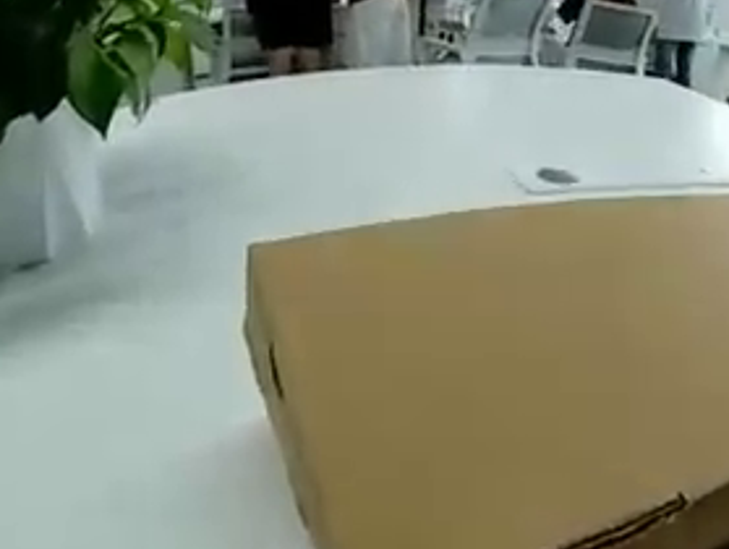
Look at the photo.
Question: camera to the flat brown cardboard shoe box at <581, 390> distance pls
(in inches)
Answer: Approx. 5 in.

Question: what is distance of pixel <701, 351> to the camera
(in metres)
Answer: Approx. 0.15 m.

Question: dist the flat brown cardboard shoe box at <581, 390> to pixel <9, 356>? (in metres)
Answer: Approx. 0.35 m.

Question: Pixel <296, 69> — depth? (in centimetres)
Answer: Approx. 266 cm.

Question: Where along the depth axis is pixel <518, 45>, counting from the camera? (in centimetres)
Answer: Approx. 256 cm.

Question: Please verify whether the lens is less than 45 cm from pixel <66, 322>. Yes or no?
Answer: Yes.

